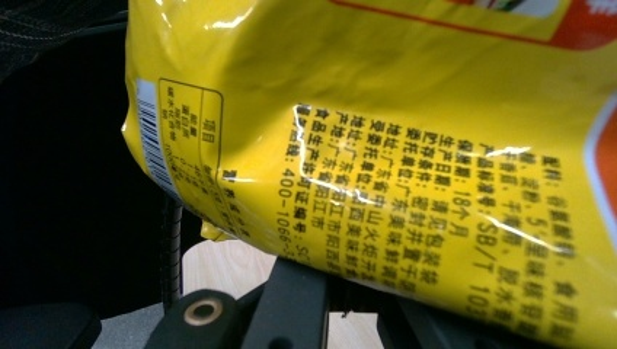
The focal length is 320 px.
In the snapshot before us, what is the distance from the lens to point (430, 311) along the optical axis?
61 mm

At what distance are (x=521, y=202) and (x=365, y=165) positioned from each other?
28mm

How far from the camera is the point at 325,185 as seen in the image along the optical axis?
6.1 centimetres

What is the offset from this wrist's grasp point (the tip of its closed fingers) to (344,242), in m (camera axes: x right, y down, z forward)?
(-0.002, 0.006, -0.052)

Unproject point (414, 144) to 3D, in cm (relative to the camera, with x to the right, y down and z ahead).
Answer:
(2.1, -0.6, 6.1)

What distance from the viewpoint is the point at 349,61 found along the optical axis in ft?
0.20

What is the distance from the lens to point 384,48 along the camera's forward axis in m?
0.06

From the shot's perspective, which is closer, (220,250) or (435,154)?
(435,154)

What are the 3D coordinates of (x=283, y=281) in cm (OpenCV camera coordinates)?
(-0.5, 2.2, 6.6)

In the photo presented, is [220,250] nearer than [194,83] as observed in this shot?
No

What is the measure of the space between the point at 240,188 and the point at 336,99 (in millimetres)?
27

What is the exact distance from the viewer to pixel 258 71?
0.06 m

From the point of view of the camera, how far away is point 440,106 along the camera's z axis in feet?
0.20

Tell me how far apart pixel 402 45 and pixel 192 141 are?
0.05 metres

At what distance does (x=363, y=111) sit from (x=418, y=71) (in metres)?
0.01

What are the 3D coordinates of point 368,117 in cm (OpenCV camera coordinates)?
(1.2, -1.2, 6.4)

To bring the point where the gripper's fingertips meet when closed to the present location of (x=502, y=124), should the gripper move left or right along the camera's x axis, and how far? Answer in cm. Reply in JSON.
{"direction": "right", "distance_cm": 2.8}

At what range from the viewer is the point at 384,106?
0.06m

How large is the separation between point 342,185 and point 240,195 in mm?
22

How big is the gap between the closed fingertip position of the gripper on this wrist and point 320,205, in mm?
52

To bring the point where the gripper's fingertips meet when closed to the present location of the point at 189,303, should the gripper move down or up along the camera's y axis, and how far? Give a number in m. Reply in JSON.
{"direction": "down", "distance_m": 0.019}

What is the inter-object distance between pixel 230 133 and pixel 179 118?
0.043 feet

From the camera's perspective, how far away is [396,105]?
0.206ft

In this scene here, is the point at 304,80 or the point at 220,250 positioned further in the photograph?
the point at 220,250

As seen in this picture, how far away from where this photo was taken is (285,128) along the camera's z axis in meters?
0.07
